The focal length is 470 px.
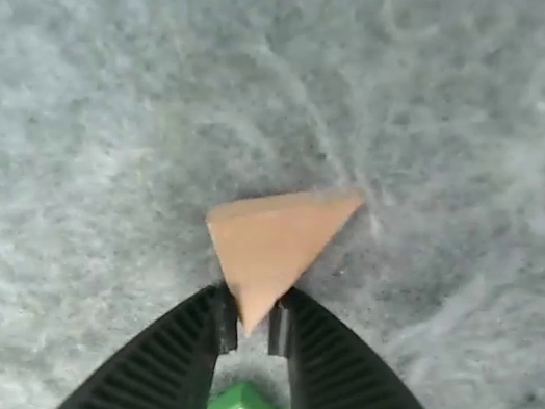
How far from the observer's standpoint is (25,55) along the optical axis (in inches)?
4.00

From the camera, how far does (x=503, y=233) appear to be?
0.350ft

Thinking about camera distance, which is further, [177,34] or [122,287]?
[122,287]

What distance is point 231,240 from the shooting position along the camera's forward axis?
10.7cm

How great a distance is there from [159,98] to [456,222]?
0.235ft

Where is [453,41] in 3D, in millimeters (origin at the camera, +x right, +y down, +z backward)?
(36, -32, -94)

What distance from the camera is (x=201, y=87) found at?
0.101 meters

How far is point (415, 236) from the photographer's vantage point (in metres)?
0.109

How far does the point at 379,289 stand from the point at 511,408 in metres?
0.051

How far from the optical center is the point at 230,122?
4.05 inches

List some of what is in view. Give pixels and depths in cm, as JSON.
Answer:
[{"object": "tan triangle", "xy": [273, 243], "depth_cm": 10.6}]

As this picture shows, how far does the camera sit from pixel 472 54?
0.094 m

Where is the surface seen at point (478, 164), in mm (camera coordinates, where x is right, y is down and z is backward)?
(45, -9, -102)

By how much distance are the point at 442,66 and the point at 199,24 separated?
0.050 meters

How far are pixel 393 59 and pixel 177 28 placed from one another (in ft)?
0.145

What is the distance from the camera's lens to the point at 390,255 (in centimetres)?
11.1

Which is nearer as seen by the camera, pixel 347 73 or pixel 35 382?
pixel 347 73
